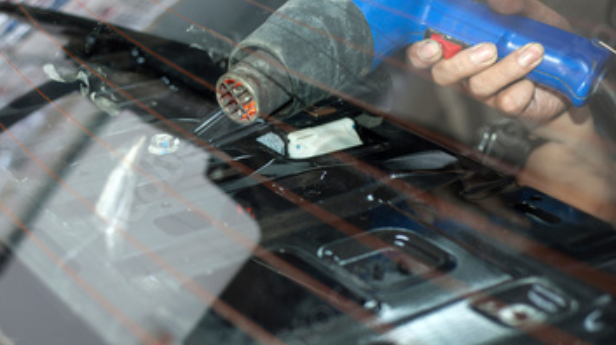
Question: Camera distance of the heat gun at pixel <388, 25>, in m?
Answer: 0.74 metres

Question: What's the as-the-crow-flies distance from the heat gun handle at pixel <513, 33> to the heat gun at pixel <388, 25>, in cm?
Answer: 8 centimetres

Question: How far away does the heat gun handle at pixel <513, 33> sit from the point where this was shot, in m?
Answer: 0.75 metres

